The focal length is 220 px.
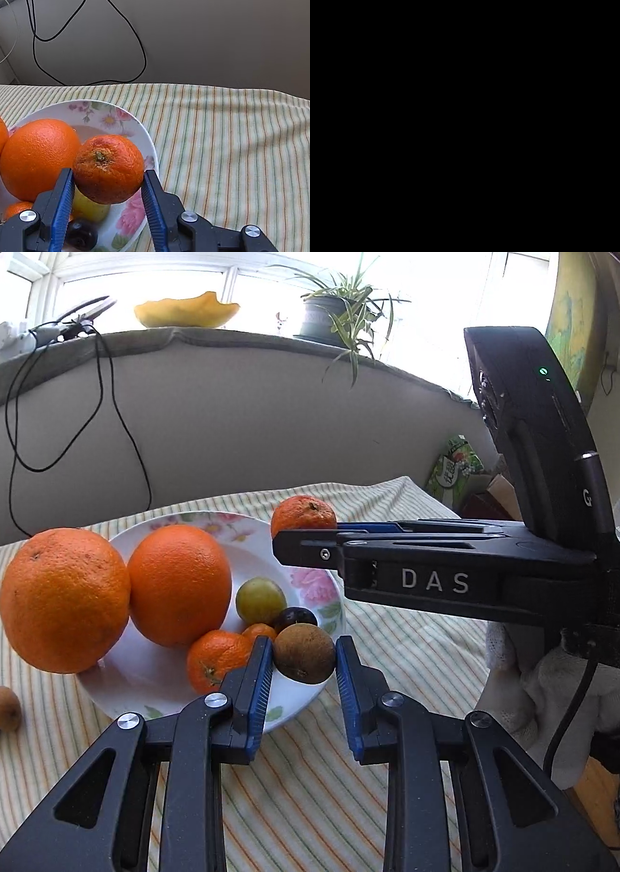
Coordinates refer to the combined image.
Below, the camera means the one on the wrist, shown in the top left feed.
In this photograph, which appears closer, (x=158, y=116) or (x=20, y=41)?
(x=158, y=116)

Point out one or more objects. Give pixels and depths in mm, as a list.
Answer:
- tangerine (108, 174): 101 mm

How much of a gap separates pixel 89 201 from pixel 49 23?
1.466ft

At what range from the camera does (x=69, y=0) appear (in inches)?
14.80

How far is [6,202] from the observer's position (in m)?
0.164

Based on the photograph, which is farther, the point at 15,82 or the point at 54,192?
the point at 15,82

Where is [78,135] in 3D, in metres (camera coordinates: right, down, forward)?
(-0.077, 0.010, 0.214)

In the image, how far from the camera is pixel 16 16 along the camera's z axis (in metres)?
0.410

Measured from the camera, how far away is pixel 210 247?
66 mm

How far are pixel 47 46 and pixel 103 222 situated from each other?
482mm

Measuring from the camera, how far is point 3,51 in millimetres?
509

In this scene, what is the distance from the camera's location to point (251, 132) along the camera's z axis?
210 millimetres

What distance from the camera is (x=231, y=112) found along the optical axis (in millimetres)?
232

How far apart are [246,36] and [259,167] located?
0.982 feet

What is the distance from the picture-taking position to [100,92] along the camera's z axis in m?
0.276

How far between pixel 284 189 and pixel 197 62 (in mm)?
343

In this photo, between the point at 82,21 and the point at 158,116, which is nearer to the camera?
the point at 158,116

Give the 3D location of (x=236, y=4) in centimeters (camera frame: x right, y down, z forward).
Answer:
(16.3, -21.5, 34.0)
